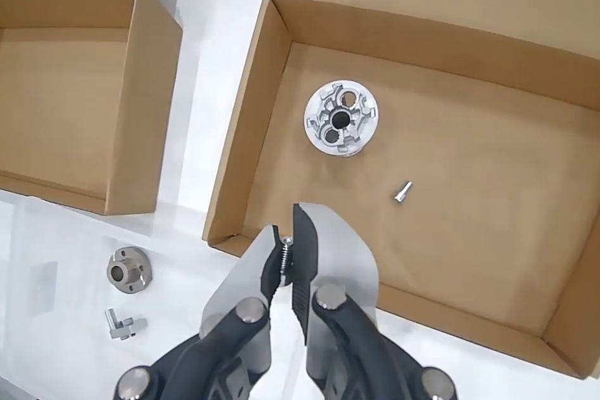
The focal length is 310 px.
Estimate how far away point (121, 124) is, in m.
0.279
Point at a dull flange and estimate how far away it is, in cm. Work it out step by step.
Position in the image: (128, 272)
Opposite edges: (124, 247), (133, 293)
Apparent size = sqrt((133 - 124)^2 + (293 - 247)^2) = 47 px
Physical size: about 5.5 cm
Distance = focal length * physical size / apparent size = 310 * 5.5 / 47 = 36.3 cm
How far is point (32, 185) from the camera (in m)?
0.372
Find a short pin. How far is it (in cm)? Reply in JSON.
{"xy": [402, 191], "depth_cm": 28.7}
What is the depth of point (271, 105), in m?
0.303
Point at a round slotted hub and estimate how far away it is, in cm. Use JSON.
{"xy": [341, 120], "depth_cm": 25.0}
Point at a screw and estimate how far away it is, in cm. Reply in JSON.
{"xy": [285, 256], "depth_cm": 11.6}
